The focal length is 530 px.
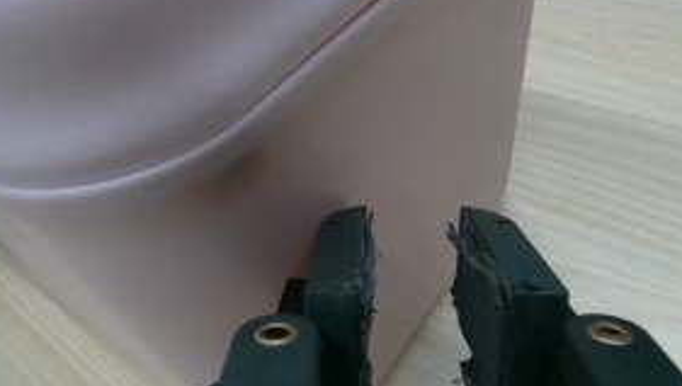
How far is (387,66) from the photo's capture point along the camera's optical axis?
0.094 metres

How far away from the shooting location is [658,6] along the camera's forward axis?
313mm

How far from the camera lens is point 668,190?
212mm

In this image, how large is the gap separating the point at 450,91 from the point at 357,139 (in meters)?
0.049

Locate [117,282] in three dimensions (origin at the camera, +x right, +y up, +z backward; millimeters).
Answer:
(-37, -15, -90)

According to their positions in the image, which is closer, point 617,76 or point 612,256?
point 612,256

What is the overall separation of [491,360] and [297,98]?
5.0 cm

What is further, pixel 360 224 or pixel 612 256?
pixel 612 256

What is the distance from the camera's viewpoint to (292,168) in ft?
0.274

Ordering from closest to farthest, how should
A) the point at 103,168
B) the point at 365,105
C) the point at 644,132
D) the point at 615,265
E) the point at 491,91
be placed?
the point at 103,168
the point at 365,105
the point at 491,91
the point at 615,265
the point at 644,132

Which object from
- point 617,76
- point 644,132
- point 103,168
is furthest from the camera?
point 617,76

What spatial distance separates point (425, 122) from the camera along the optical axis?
124mm

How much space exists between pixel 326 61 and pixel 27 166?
42 millimetres

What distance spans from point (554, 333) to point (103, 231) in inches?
2.63

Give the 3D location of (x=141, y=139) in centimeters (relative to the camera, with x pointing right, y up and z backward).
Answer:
(-2.4, 0.7, -6.7)

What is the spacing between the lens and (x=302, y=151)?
0.275 ft

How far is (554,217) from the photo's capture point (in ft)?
0.693

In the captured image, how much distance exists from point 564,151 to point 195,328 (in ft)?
0.642

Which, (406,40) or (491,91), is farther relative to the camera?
(491,91)

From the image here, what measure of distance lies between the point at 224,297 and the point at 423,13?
6.2 centimetres

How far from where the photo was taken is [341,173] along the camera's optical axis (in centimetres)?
9.4

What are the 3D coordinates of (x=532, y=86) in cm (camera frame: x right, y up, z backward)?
(10.1, 5.6, -27.4)

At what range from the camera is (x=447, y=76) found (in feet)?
0.419
